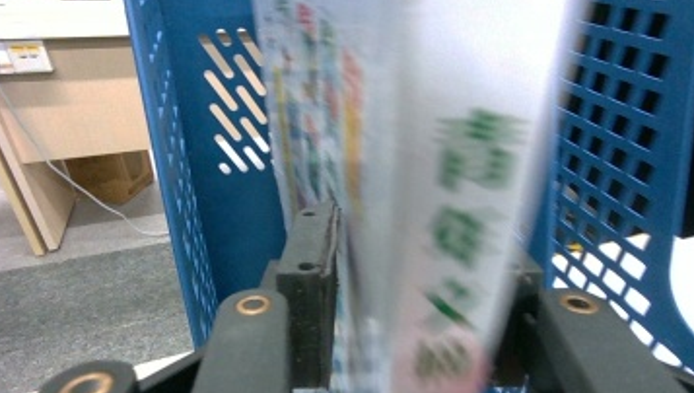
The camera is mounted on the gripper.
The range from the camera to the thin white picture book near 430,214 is 3 inches.
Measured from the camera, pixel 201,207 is 11 inches away.
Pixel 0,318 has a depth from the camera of 46 inches.
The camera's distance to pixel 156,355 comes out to 43 inches.
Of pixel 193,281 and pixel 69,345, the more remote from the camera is pixel 69,345.
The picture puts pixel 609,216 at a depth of 11 inches.
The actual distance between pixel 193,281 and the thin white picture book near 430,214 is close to 5 inches.
